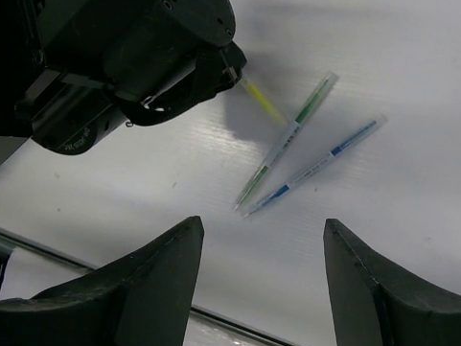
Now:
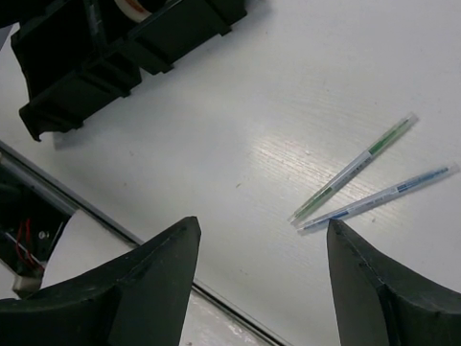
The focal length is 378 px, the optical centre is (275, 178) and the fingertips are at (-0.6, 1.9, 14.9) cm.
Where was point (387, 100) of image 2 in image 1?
[303, 63]
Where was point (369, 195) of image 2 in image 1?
[305, 164]
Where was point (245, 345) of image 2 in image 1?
[219, 342]
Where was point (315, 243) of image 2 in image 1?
[265, 227]
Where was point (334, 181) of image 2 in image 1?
[268, 159]
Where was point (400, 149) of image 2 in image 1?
[325, 110]
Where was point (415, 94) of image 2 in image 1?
[329, 51]
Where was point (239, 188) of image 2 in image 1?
[175, 187]
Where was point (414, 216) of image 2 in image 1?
[355, 176]
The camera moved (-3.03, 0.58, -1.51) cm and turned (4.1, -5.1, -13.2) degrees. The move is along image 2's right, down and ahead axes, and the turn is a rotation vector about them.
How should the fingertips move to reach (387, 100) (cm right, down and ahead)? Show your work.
In image 1: (303, 63)
Lens distortion: small
With the camera's turn undone = (303, 63) rotated by (-4.1, 5.1, 13.2) degrees = (358, 104)
Shift in x = 358 - 387 = -29 px
Pixels from centre = 358 - 275 = 83 px
Depth = (focal length * move right - pixels from centre * move ahead) / shift = (378 * (-3.03) - 83 * (-1.51)) / (-29) = (-1145.34 - (-125.33)) / (-29) = -1020.01 / (-29) = 35.2 cm
Right of the camera = (x - centre x) * depth / focal length = (387 - 275) * 35.2 / 378 = 10.4 cm
Down from the camera = (y - centre y) * depth / focal length = (100 - 178) * 35.2 / 378 = -7.3 cm
From the fingertips = (right, down, depth) - fingertips = (10.4, -7.3, 35.2) - (-0.6, 1.9, 14.9) = (11.0, -9.2, 20.3) cm
Between the fingers? no
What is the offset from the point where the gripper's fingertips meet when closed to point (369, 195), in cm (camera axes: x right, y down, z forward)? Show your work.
In image 1: (305, 164)
Lens distortion: small
With the camera's turn undone = (305, 164) rotated by (-4.1, 5.1, 13.2) degrees = (338, 202)
Shift in x = 338 - 369 = -31 px
Pixels from centre = 338 - 275 = 63 px
Depth = (focal length * move right - pixels from centre * move ahead) / shift = (378 * (-3.03) - 63 * (-1.51)) / (-31) = (-1145.34 - (-95.13)) / (-31) = -1050.21 / (-31) = 33.9 cm
Right of the camera = (x - centre x) * depth / focal length = (369 - 275) * 33.9 / 378 = 8.4 cm
Down from the camera = (y - centre y) * depth / focal length = (195 - 178) * 33.9 / 378 = 1.5 cm
From the fingertips = (right, down, depth) - fingertips = (8.4, 1.5, 33.9) - (-0.6, 1.9, 14.9) = (9.0, -0.4, 19.0) cm
Between the fingers? no
